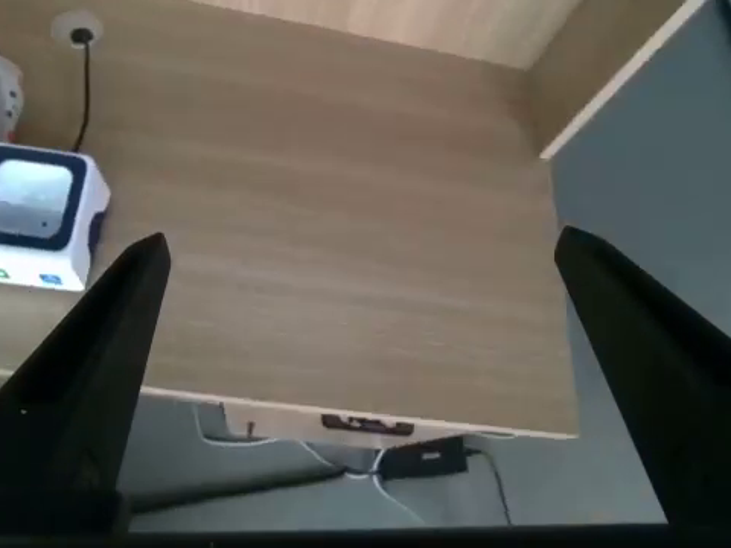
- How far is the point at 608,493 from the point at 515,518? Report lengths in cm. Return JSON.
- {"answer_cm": 26}
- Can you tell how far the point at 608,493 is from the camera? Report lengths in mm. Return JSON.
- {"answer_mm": 1279}
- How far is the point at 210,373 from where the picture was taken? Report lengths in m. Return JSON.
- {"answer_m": 0.45}
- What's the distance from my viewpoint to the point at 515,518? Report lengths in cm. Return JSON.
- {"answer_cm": 121}
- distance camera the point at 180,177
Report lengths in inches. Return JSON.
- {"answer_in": 20}
